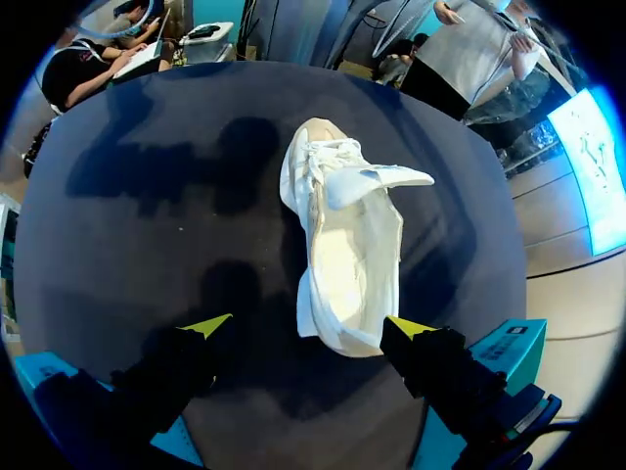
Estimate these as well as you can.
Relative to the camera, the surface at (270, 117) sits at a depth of 11.5 inches.
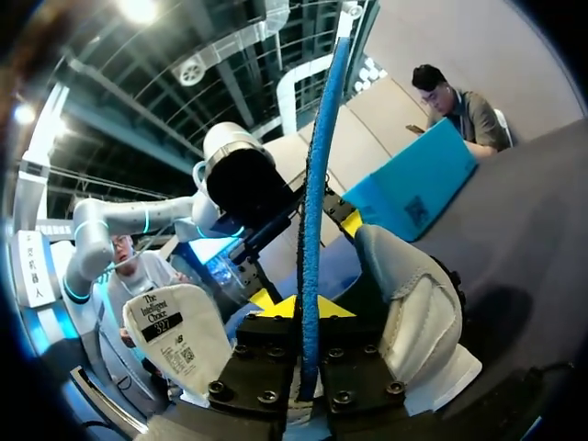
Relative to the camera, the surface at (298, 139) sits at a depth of 86.4 inches.
